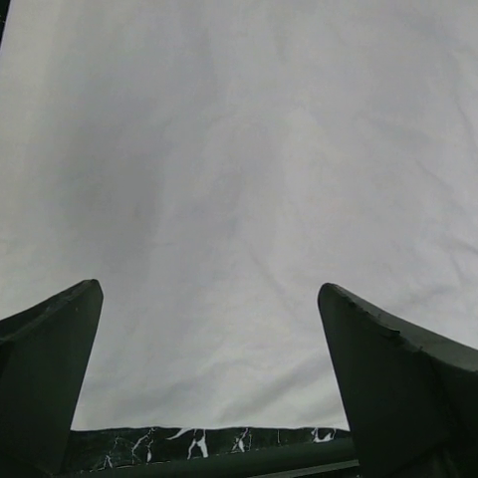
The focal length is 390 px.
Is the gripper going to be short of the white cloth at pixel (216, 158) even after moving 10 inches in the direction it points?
no

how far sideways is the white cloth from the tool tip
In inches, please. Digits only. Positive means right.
0.1

